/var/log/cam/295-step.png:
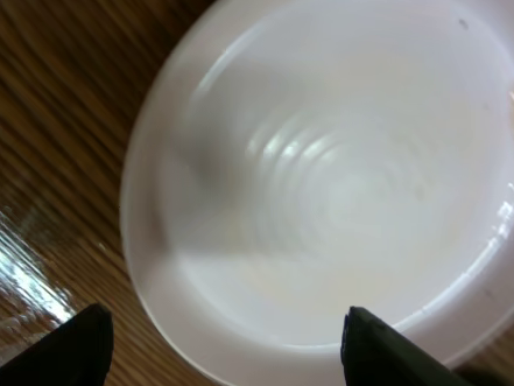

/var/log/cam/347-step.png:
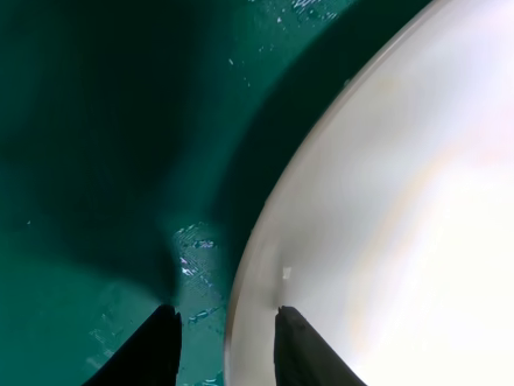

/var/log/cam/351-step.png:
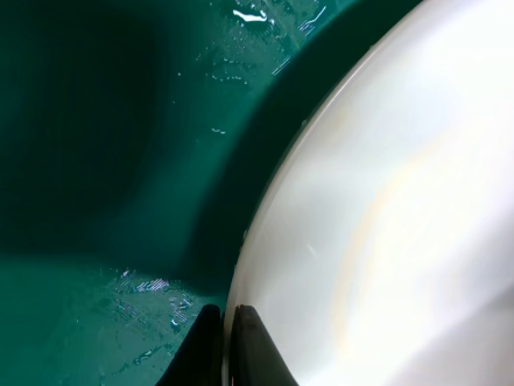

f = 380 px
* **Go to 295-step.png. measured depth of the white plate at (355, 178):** 16.6 cm
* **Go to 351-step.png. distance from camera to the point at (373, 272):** 11.1 cm
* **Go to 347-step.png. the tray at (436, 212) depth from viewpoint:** 10.0 cm
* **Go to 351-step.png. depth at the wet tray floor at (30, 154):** 8.1 cm
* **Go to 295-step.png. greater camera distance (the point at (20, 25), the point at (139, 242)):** the point at (139, 242)
